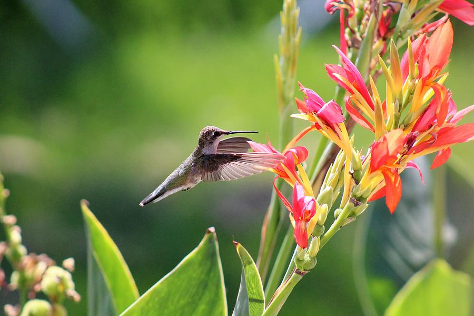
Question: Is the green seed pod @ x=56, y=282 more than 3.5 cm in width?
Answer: no

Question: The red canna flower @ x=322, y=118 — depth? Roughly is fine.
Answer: 44 cm

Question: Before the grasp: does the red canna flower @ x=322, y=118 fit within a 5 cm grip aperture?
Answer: yes

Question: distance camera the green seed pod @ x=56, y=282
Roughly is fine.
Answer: 52 cm

